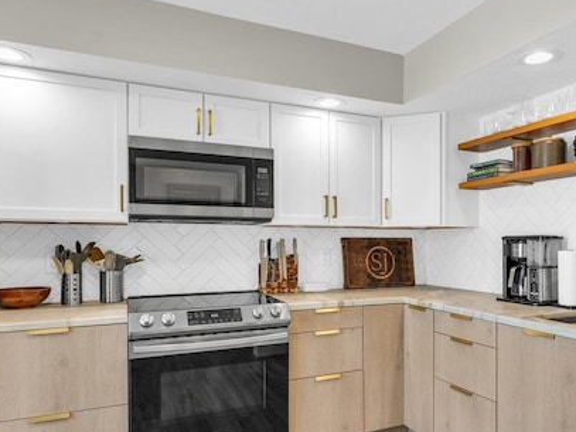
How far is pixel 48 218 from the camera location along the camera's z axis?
8.14 feet

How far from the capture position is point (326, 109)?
10.1 ft

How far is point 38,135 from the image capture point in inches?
97.9

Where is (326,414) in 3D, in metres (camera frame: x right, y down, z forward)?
(0.22, 1.14, 2.62)

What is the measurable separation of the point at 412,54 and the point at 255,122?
1040mm

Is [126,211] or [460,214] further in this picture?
[460,214]

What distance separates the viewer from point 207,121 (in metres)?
2.78

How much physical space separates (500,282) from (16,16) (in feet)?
9.70

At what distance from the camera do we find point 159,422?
7.52 ft

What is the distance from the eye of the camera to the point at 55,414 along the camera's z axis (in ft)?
7.10

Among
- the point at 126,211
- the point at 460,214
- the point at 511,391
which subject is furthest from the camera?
the point at 460,214

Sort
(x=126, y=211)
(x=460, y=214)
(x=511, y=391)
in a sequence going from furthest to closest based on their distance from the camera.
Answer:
(x=460, y=214)
(x=126, y=211)
(x=511, y=391)

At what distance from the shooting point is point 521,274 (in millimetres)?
2521

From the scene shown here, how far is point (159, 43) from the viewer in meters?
2.42

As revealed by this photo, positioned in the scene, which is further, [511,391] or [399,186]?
[399,186]

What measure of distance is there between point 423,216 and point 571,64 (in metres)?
1.26

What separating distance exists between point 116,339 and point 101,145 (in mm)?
1012

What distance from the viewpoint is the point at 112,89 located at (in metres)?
2.62

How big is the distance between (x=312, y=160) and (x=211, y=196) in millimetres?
691

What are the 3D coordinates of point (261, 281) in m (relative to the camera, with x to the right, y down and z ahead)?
(-0.17, 0.44, 3.12)

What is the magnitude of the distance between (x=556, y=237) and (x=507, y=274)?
350 mm

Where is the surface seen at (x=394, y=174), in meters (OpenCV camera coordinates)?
(0.74, -0.28, 3.18)

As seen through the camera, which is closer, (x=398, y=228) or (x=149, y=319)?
(x=149, y=319)
